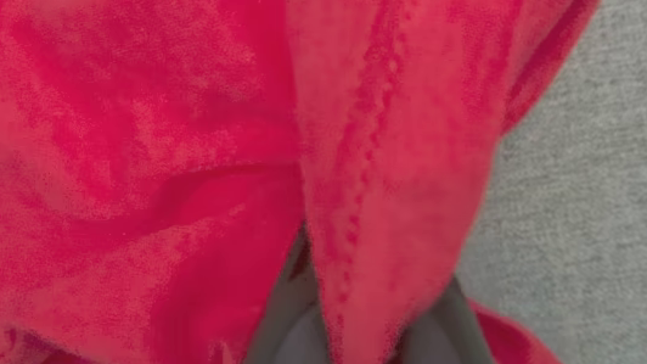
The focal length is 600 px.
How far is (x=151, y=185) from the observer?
12.0 centimetres

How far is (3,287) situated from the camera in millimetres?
129

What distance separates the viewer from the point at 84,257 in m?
0.126

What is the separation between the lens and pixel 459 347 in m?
0.070

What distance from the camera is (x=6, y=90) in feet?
0.407

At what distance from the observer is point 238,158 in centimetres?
11.6

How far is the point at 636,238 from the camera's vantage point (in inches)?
4.61
